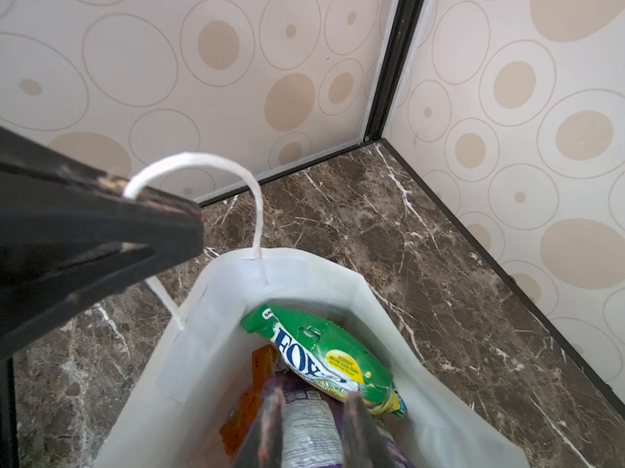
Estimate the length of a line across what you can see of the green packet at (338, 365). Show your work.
Physical size ≈ 14.8 cm
Endpoints: (263, 305), (402, 416)
Size in pixels = √((402 − 263)² + (416 − 305)²) = 178 px
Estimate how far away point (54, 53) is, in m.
0.316
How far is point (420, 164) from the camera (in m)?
0.608
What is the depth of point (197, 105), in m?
0.440
